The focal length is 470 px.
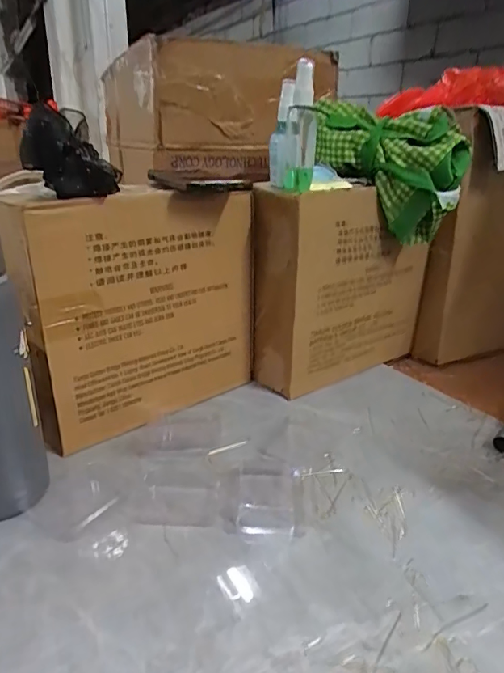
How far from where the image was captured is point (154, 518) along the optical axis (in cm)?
43.9

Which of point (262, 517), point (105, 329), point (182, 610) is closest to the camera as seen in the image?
point (182, 610)

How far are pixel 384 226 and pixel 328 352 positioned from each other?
0.622 ft

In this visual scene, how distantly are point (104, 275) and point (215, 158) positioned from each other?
37.0 cm

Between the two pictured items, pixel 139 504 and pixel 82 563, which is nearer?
pixel 82 563

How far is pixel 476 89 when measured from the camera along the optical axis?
2.269 feet

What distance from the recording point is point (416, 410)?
0.63 m

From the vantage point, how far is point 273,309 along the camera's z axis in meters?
0.64

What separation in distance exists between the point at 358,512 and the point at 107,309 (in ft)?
1.08

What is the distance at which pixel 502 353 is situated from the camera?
811mm

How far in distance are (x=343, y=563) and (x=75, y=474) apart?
0.916ft

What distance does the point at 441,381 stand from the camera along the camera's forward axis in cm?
74.9

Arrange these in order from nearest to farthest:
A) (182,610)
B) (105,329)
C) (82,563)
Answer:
(182,610) → (82,563) → (105,329)

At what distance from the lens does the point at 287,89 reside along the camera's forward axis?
1.862 ft

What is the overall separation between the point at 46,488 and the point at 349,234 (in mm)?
456

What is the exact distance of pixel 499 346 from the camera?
82.7cm

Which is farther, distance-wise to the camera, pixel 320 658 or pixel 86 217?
pixel 86 217

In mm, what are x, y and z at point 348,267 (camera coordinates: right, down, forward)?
(130, -93, 636)

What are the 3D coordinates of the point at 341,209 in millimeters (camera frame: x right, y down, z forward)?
(111, -158, 587)

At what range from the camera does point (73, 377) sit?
19.61 inches

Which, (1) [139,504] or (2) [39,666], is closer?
(2) [39,666]

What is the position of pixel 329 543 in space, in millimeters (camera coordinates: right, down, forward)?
(68, 182, 416)

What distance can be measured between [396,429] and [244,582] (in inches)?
11.87
